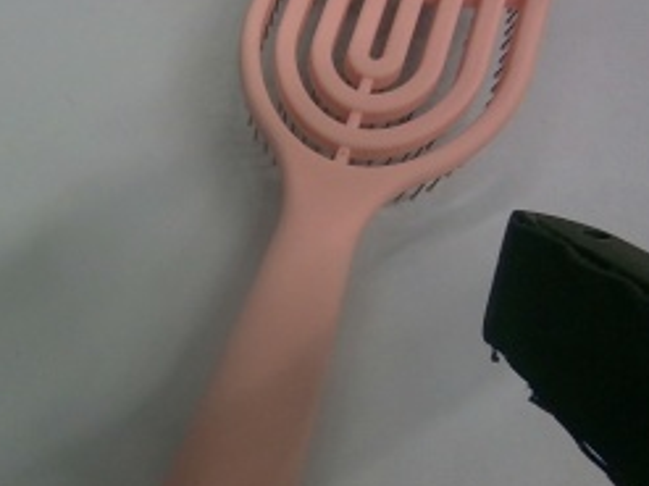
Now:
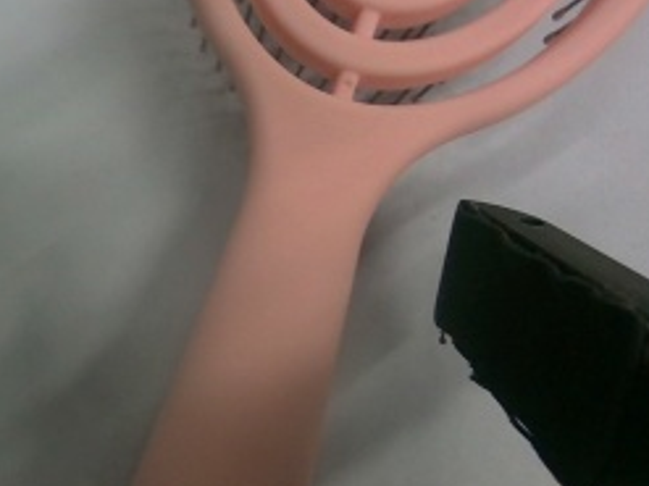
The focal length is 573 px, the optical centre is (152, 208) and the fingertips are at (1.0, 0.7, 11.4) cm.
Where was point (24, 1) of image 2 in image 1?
[139, 111]
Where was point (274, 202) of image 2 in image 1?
[294, 231]
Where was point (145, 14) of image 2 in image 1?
[218, 118]
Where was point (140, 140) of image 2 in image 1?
[211, 198]
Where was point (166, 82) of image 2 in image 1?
[230, 161]
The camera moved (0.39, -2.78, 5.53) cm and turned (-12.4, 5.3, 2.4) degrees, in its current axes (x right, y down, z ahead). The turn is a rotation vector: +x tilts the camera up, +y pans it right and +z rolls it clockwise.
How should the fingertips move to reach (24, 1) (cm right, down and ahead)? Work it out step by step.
Same point in image 1: (139, 111)
Lens distortion: small
Without the rotation = (139, 111) rotated by (12.4, -5.3, -2.4) degrees = (76, -23)
Disparity in x = 76 - 24 = 52 px
Pixels from centre = 76 - 152 = -76 px
Depth = (focal length · move right - pixels from centre · move ahead) / disparity = (573 · 0.39 - (-76) · 5.53) / 52 = (223.47 - (-420.28)) / 52 = 643.75 / 52 = 12.4 cm
Right of the camera = (x - centre x) · depth / focal length = (24 - 152) · 12.4 / 573 = -2.8 cm
Down from the camera = (y - centre y) · depth / focal length = (1 - 208) · 12.4 / 573 = -4.5 cm
Offset = (right, down, depth) - fingertips = (-2.8, -4.5, 12.4) - (1.0, 0.7, 11.4) = (-3.8, -5.2, 1.0) cm
Between the fingers? no
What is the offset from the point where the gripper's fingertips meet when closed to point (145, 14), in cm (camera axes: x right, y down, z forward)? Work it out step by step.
Same point in image 1: (218, 118)
Lens distortion: small
Without the rotation = (218, 118) rotated by (12.4, -5.3, -2.4) degrees = (160, -17)
Disparity in y = -17 - 14 = -31 px
Pixels from centre = -17 - 208 = -225 px
Depth = (focal length · move down - pixels from centre · move ahead) / disparity = (573 · (-2.78) - (-225) · 5.53) / (-31) = (-1592.94 - (-1244.25)) / (-31) = -348.69 / (-31) = 11.2 cm
Right of the camera = (x - centre x) · depth / focal length = (145 - 152) · 11.2 / 573 = -0.1 cm
Down from the camera = (y - centre y) · depth / focal length = (14 - 208) · 11.2 / 573 = -3.8 cm
Offset = (right, down, depth) - fingertips = (-0.1, -3.8, 11.2) - (1.0, 0.7, 11.4) = (-1.1, -4.5, -0.2) cm
Between the fingers? no
